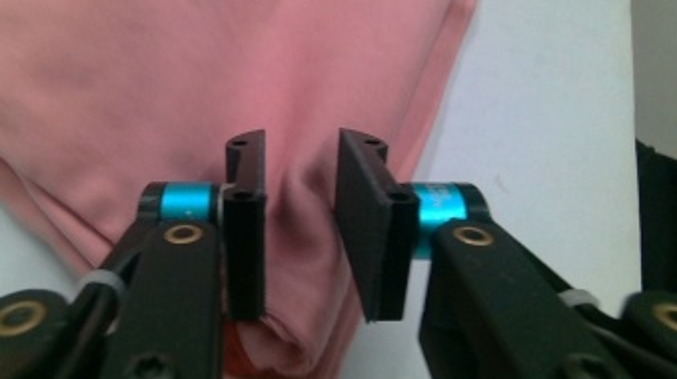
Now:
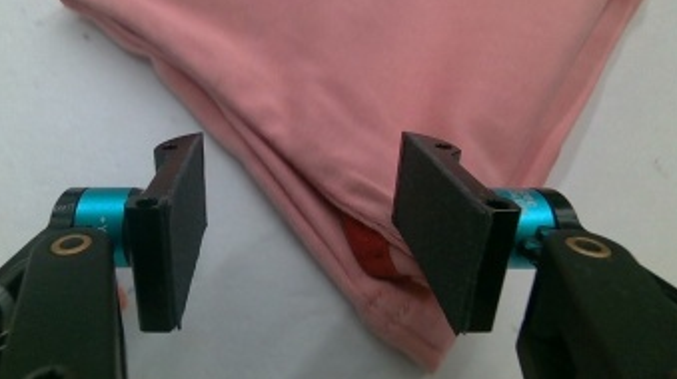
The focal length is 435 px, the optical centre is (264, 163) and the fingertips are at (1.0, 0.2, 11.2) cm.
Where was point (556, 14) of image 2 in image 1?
[396, 35]
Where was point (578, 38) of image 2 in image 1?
[420, 60]
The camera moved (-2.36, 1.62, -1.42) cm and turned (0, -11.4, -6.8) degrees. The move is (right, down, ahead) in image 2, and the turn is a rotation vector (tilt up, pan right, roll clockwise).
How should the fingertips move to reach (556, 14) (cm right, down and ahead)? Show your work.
Match in image 1: (396, 35)
Lens distortion: small
With the camera's turn undone = (396, 35) rotated by (0, 11.4, 6.8) degrees = (514, 47)
Parallax in x = 514 - 556 = -42 px
Pixels from centre = 514 - 264 = 250 px
Depth = (focal length · move right - pixels from centre · move ahead) / parallax = (435 · (-2.36) - 250 · (-1.42)) / (-42) = (-1026.6 - (-355)) / (-42) = -671.6 / (-42) = 16.0 cm
Right of the camera = (x - centre x) · depth / focal length = (556 - 264) · 16.0 / 435 = 10.7 cm
Down from the camera = (y - centre y) · depth / focal length = (14 - 163) · 16.0 / 435 = -5.5 cm
From the fingertips = (right, down, depth) - fingertips = (10.7, -5.5, 16.0) - (1.0, 0.2, 11.2) = (9.7, -5.7, 4.8) cm
Is that point where the fingertips would close? no
